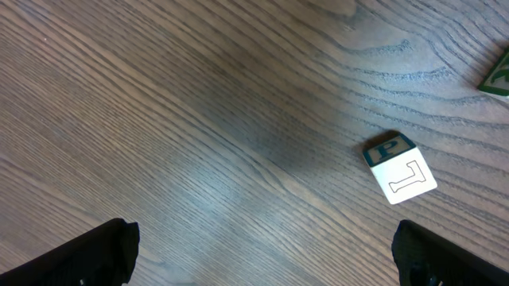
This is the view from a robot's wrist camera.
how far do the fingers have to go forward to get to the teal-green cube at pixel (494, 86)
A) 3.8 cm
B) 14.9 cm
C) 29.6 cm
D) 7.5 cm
D)
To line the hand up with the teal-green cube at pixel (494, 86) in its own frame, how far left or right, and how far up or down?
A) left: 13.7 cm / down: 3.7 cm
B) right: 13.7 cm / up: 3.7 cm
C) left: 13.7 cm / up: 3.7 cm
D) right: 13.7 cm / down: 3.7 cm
B)
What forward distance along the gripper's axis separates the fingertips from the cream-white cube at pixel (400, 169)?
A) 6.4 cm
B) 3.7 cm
A)
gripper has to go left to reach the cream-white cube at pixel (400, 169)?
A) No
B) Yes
A)
